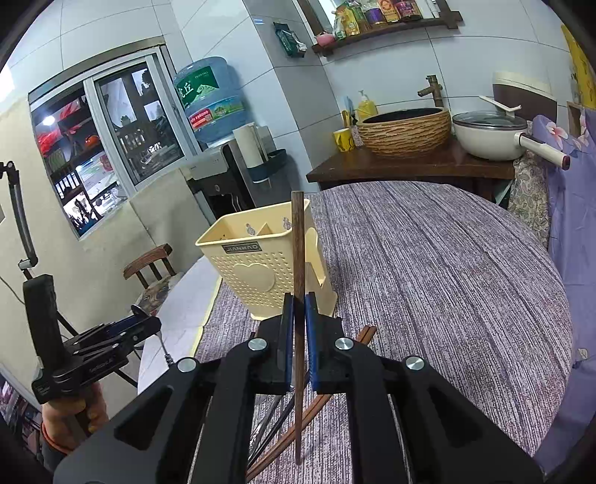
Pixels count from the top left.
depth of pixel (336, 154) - 105.3 centimeters.
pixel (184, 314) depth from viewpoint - 40.6 centimeters.
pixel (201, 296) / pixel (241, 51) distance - 98.7 centimeters.
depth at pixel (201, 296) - 44.0 centimeters.
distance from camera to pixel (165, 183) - 92.7 centimeters.
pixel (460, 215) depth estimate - 36.1 centimeters.
